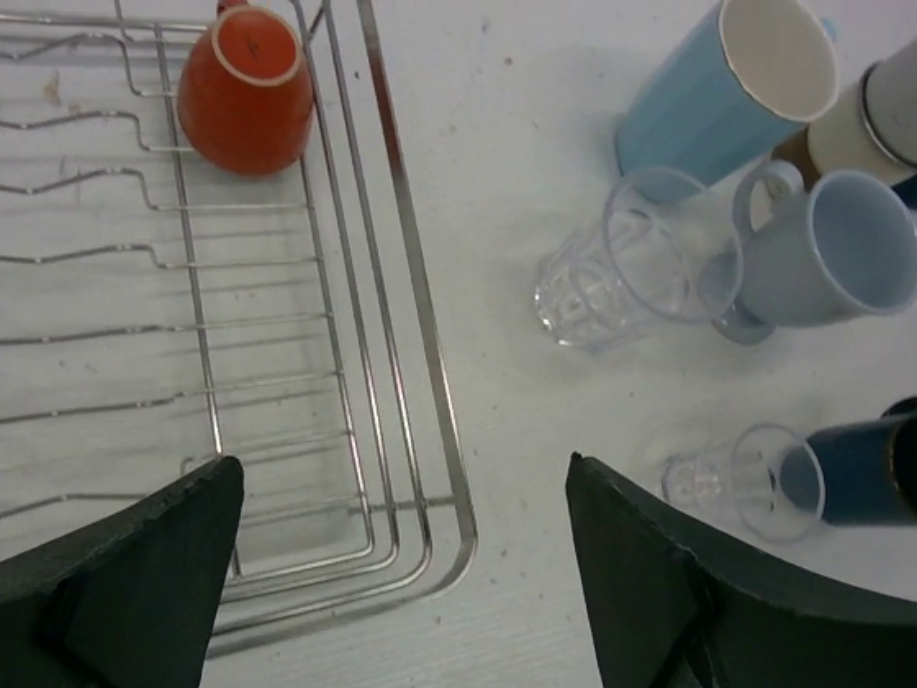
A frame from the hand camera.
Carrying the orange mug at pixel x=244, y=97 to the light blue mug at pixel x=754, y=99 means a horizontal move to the right in the frame.
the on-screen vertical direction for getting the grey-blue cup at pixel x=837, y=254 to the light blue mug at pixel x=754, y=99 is up
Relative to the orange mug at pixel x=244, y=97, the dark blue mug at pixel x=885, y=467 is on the right in the image.
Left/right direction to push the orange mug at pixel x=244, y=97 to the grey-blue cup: right.
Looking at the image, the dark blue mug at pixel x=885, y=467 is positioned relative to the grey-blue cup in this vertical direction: down.
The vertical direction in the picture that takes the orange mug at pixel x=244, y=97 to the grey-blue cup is down.
